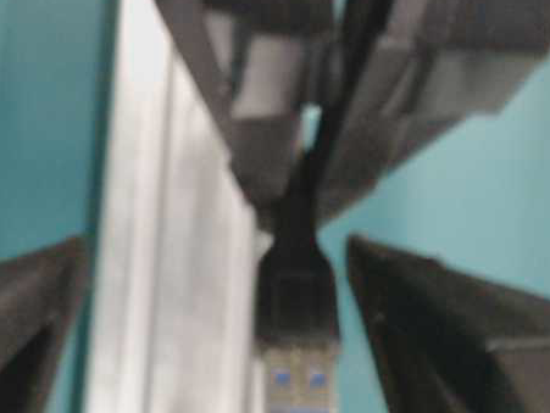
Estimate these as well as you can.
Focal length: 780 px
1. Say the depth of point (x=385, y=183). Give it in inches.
The depth is 10.7 in.
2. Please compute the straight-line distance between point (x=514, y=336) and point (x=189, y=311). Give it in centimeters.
The distance is about 15.9 cm.
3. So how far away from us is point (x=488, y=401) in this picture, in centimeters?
8.7 cm, roughly.
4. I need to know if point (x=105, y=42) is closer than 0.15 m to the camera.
nope
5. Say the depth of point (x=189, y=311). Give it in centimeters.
About 23.8 cm from the camera.
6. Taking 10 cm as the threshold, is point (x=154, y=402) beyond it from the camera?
yep
